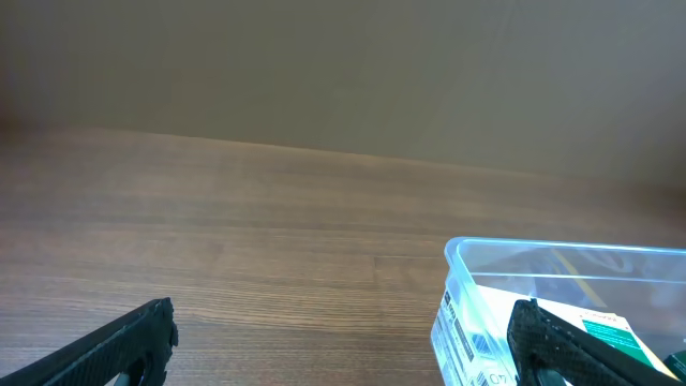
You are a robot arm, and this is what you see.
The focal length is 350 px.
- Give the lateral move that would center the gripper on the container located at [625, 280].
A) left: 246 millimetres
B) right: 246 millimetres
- B)
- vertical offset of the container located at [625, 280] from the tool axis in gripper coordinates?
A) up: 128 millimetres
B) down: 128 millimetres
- B)
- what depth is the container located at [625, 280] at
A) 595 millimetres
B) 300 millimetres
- B)
